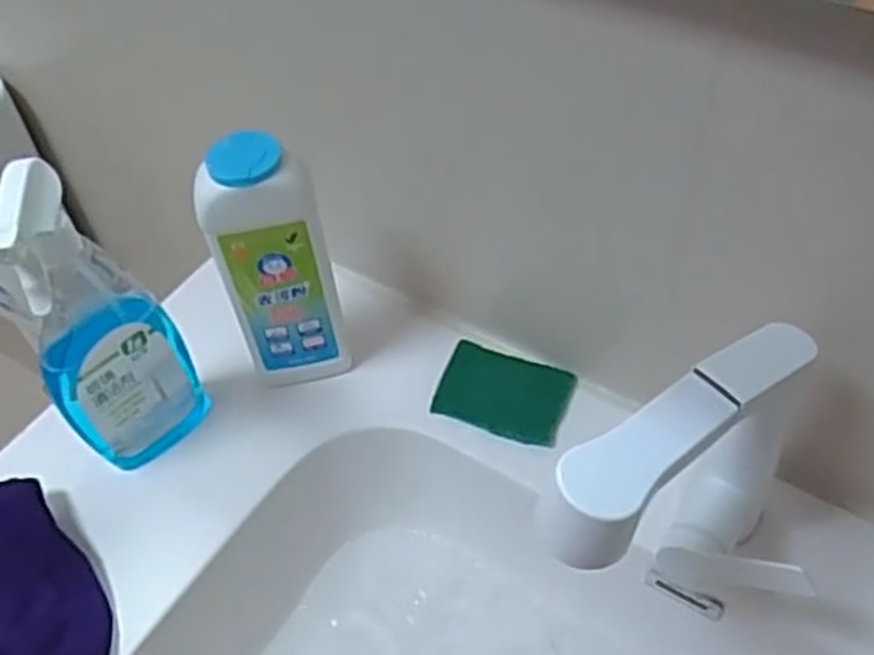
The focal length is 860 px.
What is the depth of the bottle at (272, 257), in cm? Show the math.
Edge pixels: (236, 130), (299, 382)
True size ≈ 18.6 cm
Size in the image = √((299 - 236)² + (382 - 130)²) = 260 px
Depth = focal length × true size / size in the image = 860 × 18.6 / 260 = 61.5 cm
